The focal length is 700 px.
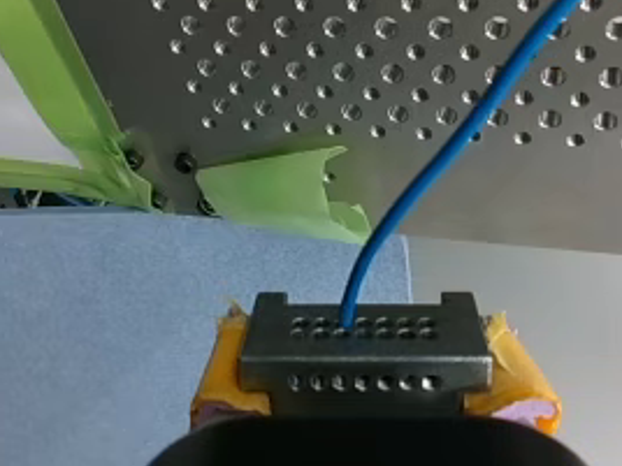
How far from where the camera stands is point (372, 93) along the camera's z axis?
28.9 cm

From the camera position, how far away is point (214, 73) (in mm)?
302

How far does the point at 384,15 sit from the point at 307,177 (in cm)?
8.6

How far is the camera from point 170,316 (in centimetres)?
44.9

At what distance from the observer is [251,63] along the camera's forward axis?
296 millimetres

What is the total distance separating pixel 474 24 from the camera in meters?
0.246

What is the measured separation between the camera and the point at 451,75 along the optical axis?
269mm

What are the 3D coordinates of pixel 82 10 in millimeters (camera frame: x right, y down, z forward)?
(-94, -92, 297)

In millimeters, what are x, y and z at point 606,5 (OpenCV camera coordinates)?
(97, -75, 227)

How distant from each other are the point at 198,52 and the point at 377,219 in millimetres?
116

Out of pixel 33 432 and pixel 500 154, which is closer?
pixel 500 154

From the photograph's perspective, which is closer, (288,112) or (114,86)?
(288,112)

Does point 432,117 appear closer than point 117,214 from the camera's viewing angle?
Yes

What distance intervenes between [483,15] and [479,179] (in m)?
0.082

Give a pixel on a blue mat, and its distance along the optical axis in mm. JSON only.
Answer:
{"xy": [31, 330], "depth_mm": 474}

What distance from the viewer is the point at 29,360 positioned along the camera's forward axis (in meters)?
0.496

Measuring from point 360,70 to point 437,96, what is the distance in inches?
1.26

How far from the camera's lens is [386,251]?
38.3 cm
